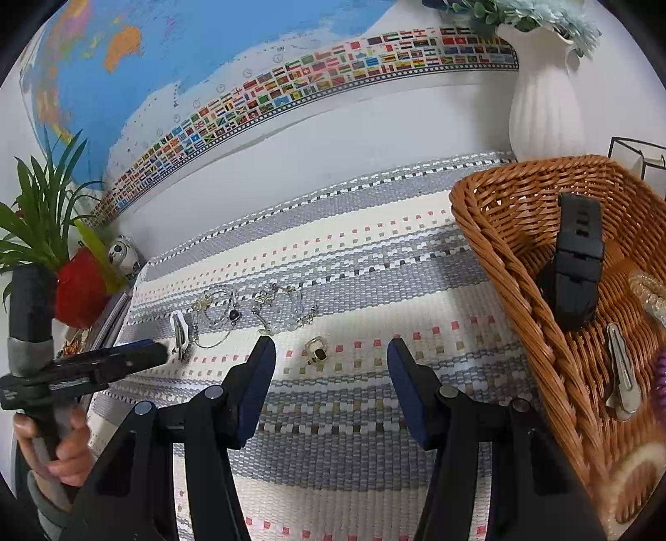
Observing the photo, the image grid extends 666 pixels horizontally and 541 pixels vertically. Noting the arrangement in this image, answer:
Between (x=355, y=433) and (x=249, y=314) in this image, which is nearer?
(x=355, y=433)

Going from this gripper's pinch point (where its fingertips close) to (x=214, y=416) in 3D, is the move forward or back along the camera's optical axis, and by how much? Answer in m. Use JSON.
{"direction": "back", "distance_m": 0.065}

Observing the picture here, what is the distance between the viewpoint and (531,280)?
0.075m

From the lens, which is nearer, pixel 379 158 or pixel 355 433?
pixel 355 433

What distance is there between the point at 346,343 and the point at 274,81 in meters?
0.288

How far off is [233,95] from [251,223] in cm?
17.3

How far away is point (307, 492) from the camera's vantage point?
0.342 feet

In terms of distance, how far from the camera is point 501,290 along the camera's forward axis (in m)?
0.084

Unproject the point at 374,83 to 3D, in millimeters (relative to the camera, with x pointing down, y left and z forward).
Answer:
(-216, -48, 224)

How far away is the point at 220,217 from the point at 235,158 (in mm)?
106

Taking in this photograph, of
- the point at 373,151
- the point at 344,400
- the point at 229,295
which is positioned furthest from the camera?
the point at 373,151

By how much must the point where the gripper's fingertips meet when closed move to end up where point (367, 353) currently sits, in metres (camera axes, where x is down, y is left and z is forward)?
(0.012, -0.021, 0.027)

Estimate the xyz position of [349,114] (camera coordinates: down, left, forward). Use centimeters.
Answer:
(-18.9, -2.1, 25.5)

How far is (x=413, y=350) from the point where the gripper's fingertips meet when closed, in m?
0.052

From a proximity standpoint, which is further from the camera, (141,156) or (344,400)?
(141,156)

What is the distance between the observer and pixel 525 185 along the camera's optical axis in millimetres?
128

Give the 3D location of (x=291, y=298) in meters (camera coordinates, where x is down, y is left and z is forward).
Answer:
(0.018, 0.034, 0.217)

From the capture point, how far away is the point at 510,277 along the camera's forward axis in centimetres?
8.2

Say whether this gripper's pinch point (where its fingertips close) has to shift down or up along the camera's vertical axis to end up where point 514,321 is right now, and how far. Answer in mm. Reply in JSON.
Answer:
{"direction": "up", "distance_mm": 20}

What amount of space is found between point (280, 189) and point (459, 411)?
1.091 ft

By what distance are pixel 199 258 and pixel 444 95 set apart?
384 mm

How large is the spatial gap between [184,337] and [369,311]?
18.7cm

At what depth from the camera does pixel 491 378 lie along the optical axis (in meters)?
0.113

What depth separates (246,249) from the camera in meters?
0.293

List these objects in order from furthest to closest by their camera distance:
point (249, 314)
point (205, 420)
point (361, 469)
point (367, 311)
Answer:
point (249, 314)
point (367, 311)
point (361, 469)
point (205, 420)

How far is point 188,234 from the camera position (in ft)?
1.324

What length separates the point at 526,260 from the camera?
0.464 ft
